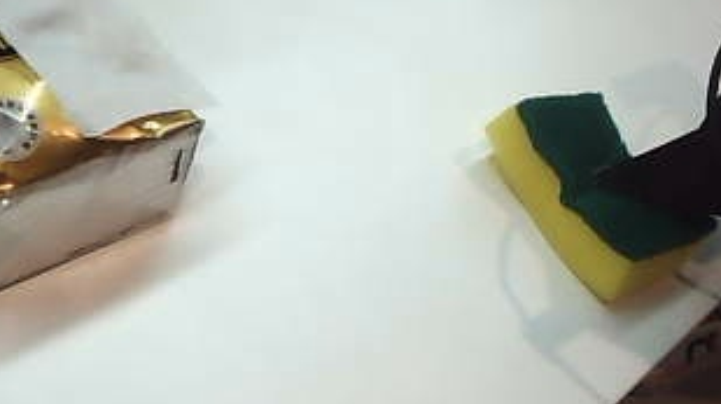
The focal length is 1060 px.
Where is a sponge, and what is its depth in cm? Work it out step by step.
Pixel: (619, 241)
Edges: (515, 106), (667, 274)
Size in the image = √((667 - 515)² + (274 - 106)²) = 227 px
Real size ≈ 10.6 cm
Depth = focal length · real size / size in the image = 1060 · 10.6 / 227 = 49.5 cm
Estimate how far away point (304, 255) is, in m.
0.448
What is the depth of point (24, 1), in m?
0.395
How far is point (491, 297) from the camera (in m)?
0.470
